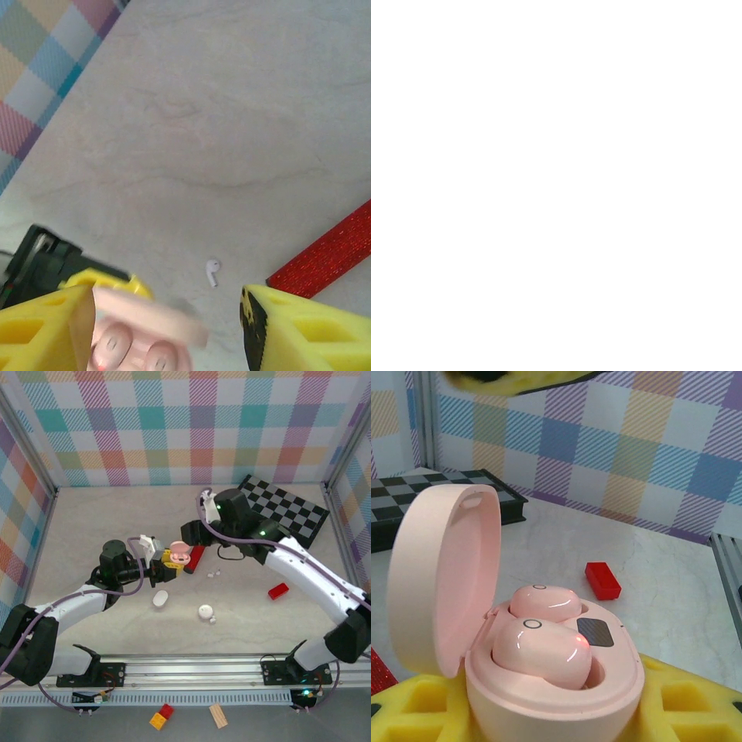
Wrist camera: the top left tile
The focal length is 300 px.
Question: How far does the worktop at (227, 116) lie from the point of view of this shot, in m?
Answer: 0.456 m from the camera.

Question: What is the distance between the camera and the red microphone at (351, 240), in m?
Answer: 0.300 m or so.

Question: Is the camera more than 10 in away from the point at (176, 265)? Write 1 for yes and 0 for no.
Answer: 1

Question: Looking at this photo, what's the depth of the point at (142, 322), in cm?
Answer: The depth is 12.8 cm.

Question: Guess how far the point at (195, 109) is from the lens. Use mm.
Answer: Somewhere near 485 mm.

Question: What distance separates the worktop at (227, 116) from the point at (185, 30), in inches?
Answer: They're about 9.0 in apart.

